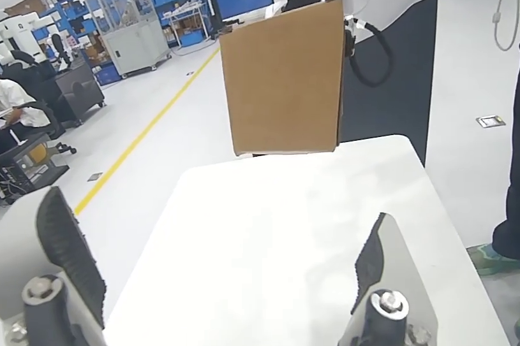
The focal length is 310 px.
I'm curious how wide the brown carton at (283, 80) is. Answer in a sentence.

I'd estimate 7.7 cm.

